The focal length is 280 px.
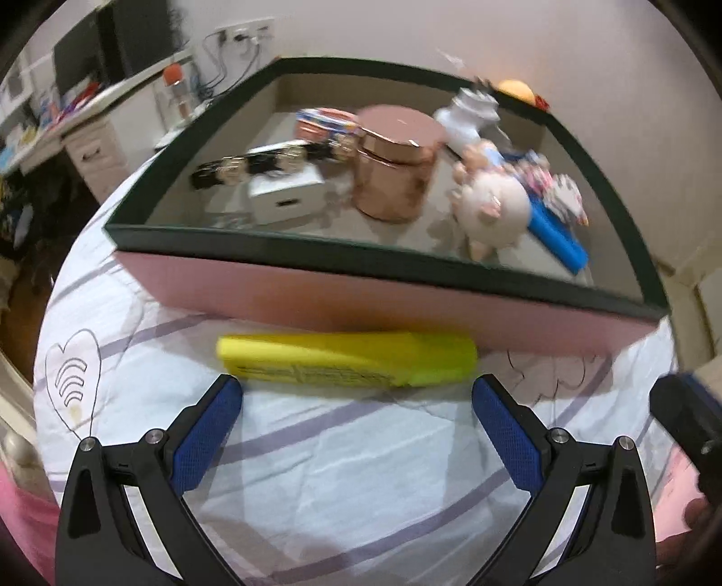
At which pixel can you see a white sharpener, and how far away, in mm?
(289, 197), 139 mm

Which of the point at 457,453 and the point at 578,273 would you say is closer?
the point at 457,453

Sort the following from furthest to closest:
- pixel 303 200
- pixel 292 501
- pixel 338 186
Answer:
pixel 338 186 → pixel 303 200 → pixel 292 501

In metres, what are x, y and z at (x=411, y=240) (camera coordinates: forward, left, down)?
(0.147, -0.031, -0.031)

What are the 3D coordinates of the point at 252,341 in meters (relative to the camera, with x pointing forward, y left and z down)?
(0.097, 0.038, 0.017)

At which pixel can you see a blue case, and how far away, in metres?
(557, 241), 0.145 metres

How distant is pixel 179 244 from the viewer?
0.266 ft

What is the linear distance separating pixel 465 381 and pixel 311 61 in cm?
30.3

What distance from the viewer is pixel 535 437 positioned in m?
0.061

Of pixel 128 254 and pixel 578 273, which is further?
pixel 578 273

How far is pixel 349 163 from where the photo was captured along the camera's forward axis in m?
0.179

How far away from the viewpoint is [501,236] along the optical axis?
0.118m

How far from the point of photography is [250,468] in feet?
0.286

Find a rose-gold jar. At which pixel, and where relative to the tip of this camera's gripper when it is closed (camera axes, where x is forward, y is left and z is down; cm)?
(395, 167), offset (-0.7, -2.0, -9.7)

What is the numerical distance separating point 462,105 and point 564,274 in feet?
0.499

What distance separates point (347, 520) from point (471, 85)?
0.345 metres

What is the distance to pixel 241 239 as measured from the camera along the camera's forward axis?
7.8 centimetres

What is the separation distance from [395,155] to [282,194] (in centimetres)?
6.1

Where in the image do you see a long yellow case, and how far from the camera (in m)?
(348,359), 0.096 m

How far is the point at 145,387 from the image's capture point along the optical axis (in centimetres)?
9.6

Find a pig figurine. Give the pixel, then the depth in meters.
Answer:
(492, 208), 0.109 meters

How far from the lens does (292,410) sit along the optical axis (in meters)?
0.101
